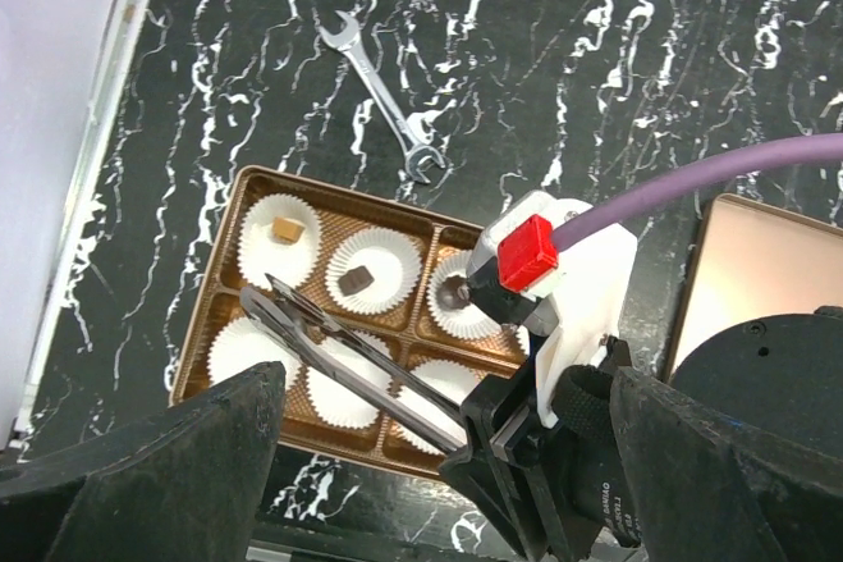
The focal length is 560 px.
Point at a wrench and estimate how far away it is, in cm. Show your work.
Position in the image: (346, 41)
Opposite edges: (340, 32), (424, 163)
Size in the image = sqrt((424 - 340)**2 + (163 - 32)**2) = 156 px
Actual size ~ 13.9 cm
Depth = focal length * actual size / size in the image = 560 * 13.9 / 156 = 49.9 cm
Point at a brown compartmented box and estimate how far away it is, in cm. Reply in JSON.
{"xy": [349, 210], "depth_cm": 46.5}
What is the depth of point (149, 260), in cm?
46.7
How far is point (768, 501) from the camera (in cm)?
7.5
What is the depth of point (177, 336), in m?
0.465
